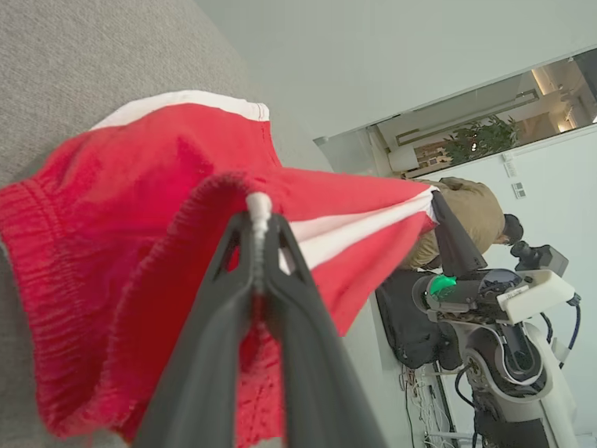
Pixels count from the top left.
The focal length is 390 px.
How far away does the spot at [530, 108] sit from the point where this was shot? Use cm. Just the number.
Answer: 350
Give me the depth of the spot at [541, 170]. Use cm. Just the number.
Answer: 305
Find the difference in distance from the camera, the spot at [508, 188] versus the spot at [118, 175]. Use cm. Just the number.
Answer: 295
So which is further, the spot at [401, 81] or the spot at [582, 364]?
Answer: spot at [582, 364]
